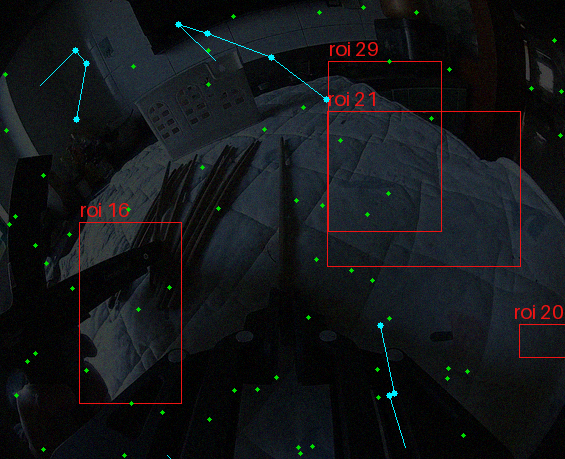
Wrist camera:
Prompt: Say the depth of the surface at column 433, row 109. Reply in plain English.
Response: I'd estimate 53.7 cm.

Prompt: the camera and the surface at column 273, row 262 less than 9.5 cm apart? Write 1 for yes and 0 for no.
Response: 0

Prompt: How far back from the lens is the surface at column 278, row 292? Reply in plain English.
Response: Roughly 11.8 cm from the viewpoint.

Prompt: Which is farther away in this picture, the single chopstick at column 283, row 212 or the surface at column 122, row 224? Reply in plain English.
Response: That would be the surface at column 122, row 224.

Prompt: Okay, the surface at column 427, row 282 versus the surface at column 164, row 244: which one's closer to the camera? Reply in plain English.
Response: The surface at column 427, row 282.

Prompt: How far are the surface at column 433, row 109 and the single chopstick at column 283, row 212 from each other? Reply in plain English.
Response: It's about 79.9 cm.

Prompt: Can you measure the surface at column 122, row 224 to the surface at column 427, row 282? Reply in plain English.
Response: Estimated: 38.0 cm.

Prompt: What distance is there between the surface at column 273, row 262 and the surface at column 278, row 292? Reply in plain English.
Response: About 3.5 cm.

